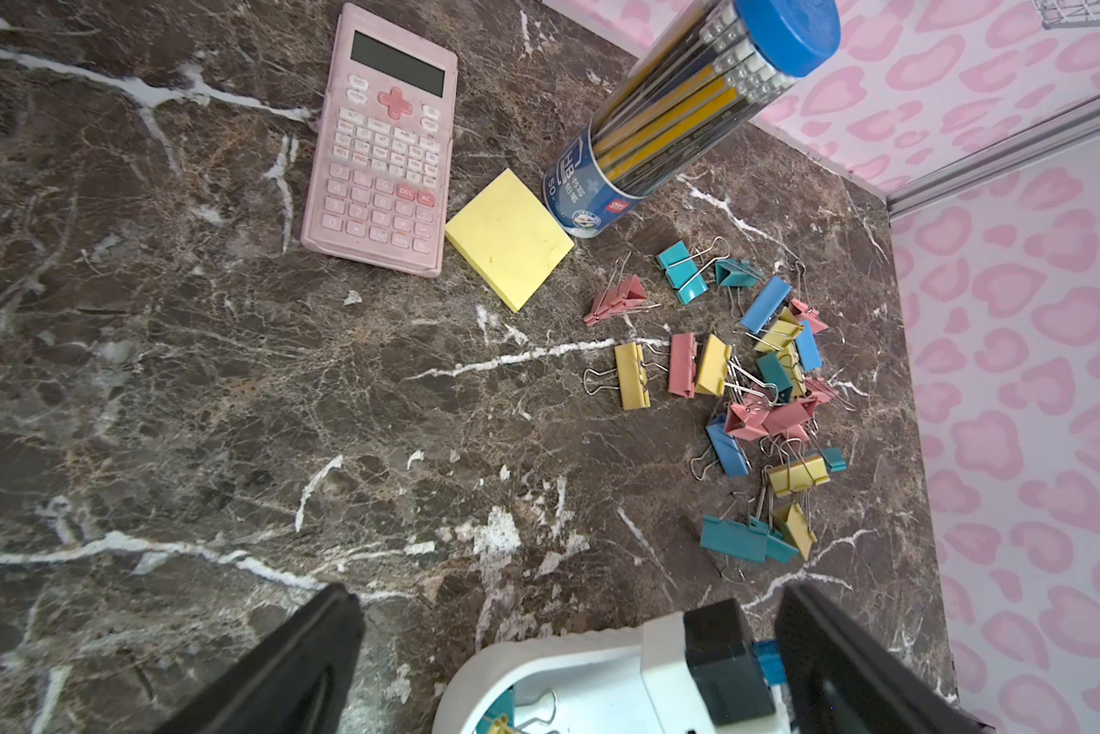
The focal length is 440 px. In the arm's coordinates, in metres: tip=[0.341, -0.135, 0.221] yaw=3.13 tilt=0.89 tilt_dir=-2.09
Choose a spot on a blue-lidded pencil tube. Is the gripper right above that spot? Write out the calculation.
Blue-lidded pencil tube: pixel (677, 108)
Where the gripper would land: (390, 534)
Error right in the image ≈ 0.105 m
Error up in the image ≈ 0.218 m
Image right, in the arm's axes = (cos(yaw), sin(yaw)) = (cos(3.13), sin(3.13)) = (-1.000, 0.012)
Image up, in the arm's axes = (-sin(yaw), cos(yaw)) = (-0.012, -1.000)
Move = error right · image right + error up · image up = 0.105 · (-1.000, 0.012) + 0.218 · (-0.012, -1.000) = (-0.108, -0.217) m
Goal = tip + move = (0.341, -0.135) + (-0.108, -0.217) = (0.233, -0.352) m
Length of the move = √((-0.108)² + (-0.217)²) = 0.242 m
Lined up (within 0.02 m)? 0.242 ≥ 0.02, so no
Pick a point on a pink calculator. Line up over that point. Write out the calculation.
Pink calculator: pixel (380, 147)
Where the gripper would land: (390, 534)
Error right in the image ≈ -0.034 m
Error up in the image ≈ 0.224 m
Image right, in the arm's axes = (cos(yaw), sin(yaw)) = (cos(3.13), sin(3.13)) = (-1.000, 0.012)
Image up, in the arm's axes = (-sin(yaw), cos(yaw)) = (-0.012, -1.000)
Move = error right · image right + error up · image up = -0.034 · (-1.000, 0.012) + 0.224 · (-0.012, -1.000) = (0.031, -0.224) m
Goal = tip + move = (0.341, -0.135) + (0.031, -0.224) = (0.372, -0.359) m
Length of the move = √(0.031² + (-0.224)²) = 0.226 m
Lined up already (within 0.02 m)? 0.226 ≥ 0.02, so no
